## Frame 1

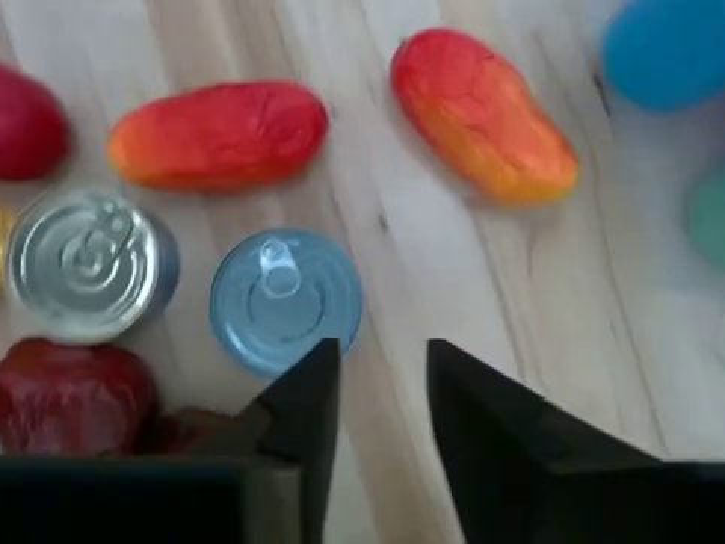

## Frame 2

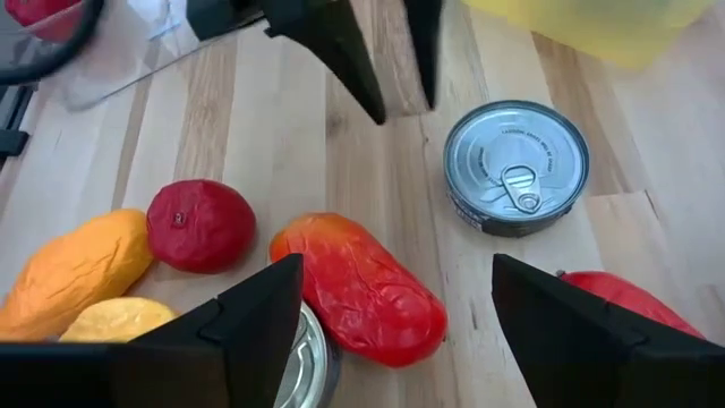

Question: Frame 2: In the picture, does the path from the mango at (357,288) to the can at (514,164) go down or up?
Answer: up

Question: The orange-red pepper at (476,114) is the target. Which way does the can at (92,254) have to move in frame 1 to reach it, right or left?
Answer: right

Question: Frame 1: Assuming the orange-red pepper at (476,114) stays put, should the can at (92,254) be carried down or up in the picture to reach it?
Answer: up

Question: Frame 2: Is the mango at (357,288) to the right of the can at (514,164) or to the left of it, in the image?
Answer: left

